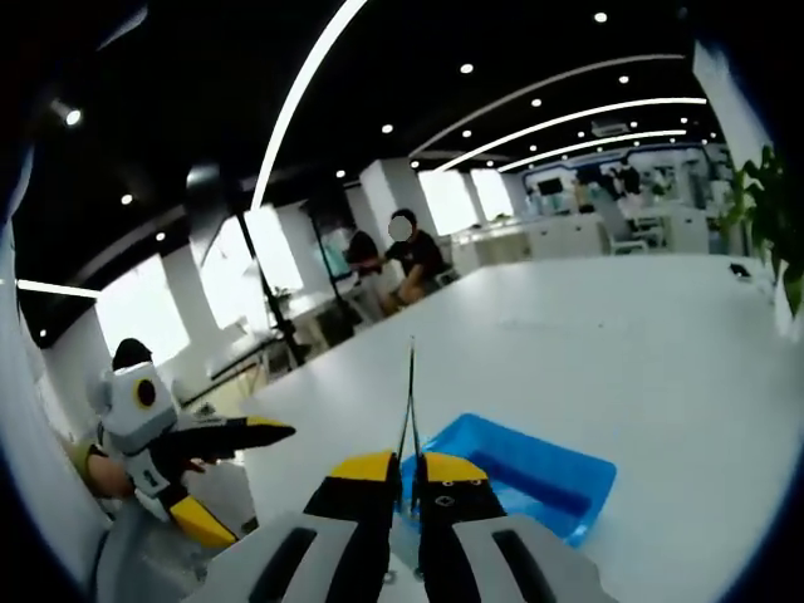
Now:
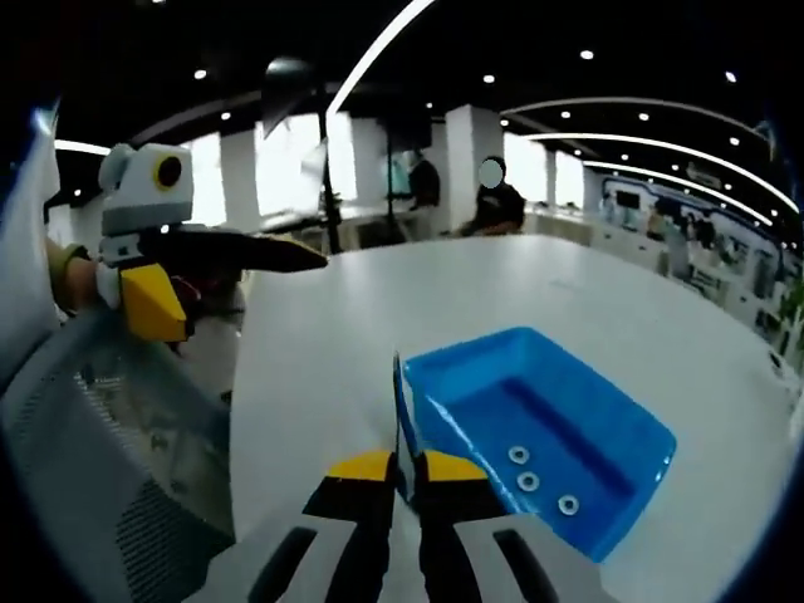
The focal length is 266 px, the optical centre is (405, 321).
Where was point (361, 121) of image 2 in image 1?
[285, 208]
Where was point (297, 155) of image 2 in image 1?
[235, 263]
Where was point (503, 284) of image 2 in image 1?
[452, 351]
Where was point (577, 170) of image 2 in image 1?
[495, 179]
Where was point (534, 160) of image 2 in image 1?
[453, 187]
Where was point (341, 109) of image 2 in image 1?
[263, 203]
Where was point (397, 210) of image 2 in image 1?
[343, 290]
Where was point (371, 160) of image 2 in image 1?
[305, 246]
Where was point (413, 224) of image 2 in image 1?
[363, 297]
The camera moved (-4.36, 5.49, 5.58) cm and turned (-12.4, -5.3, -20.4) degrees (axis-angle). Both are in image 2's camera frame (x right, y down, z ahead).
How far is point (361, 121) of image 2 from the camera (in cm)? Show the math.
In image 1: (285, 208)
Lens distortion: too large to triangulate
Depth ≈ 325.1 cm
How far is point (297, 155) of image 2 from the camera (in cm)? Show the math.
In image 1: (235, 263)
Lens distortion: too large to triangulate
Depth ≈ 320.2 cm
